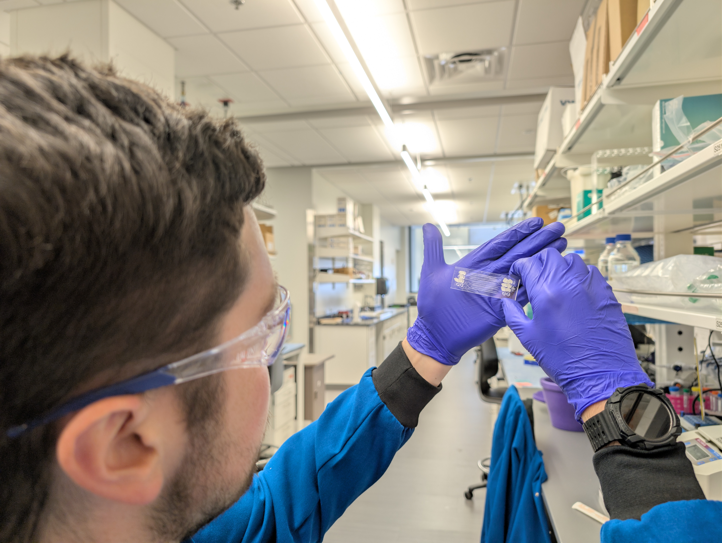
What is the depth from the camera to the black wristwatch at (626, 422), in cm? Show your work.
Edges: (582, 424), (679, 423)
Actual size across the view: about 8.7 cm
Size in the image = sqrt((679 - 582)^2 + (424 - 423)^2) = 97 px
Focal length: about 500 px
Distance from the camera = focal length * actual size / size in the image = 500 * 8.7 / 97 = 44.8 cm
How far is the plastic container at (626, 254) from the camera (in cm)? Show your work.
Edges: (630, 234), (610, 279)
Actual size across the view: about 17.9 cm
Size in the image = sqrt((630 - 610)^2 + (279 - 234)^2) = 49 px
Distance from the camera = focal length * actual size / size in the image = 500 * 17.9 / 49 = 182.7 cm
